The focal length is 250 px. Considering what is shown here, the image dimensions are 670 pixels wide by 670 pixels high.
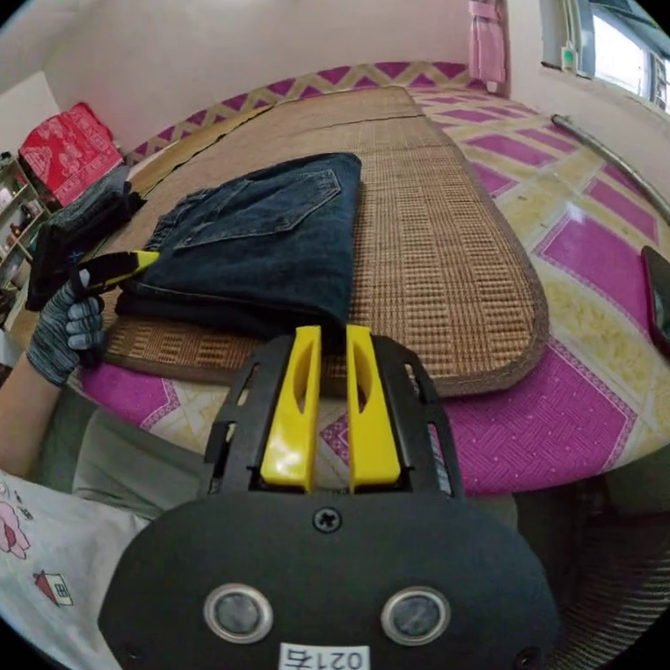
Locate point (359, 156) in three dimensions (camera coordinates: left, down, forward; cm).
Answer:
(-5.5, -40.8, 47.9)

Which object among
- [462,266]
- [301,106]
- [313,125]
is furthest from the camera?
[301,106]

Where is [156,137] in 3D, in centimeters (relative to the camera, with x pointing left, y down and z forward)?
(209.2, -228.7, 187.1)

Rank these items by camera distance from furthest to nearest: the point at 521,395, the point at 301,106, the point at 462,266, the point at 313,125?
the point at 301,106, the point at 313,125, the point at 462,266, the point at 521,395

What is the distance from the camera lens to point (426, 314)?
0.24 m

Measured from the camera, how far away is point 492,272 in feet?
0.81

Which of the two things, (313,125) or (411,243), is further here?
(313,125)

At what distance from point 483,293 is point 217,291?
0.30 metres

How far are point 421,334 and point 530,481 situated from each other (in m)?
0.17

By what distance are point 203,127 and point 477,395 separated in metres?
3.15

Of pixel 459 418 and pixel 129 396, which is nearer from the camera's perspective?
pixel 459 418

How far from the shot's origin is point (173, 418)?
0.25m

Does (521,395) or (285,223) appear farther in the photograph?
(285,223)

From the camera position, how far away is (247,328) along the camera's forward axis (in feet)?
0.86

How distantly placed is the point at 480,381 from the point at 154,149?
367.4 centimetres

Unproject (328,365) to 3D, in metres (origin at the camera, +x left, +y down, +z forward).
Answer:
(0.006, 0.029, 0.232)

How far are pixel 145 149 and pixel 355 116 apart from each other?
9.904 feet

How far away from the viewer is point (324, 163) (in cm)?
34.7

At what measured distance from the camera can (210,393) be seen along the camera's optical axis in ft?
0.83

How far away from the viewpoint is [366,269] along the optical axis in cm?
28.9

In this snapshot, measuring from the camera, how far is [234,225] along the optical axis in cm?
30.9

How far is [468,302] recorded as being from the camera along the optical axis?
9.33 inches

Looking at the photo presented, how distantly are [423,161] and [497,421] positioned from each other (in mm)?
498
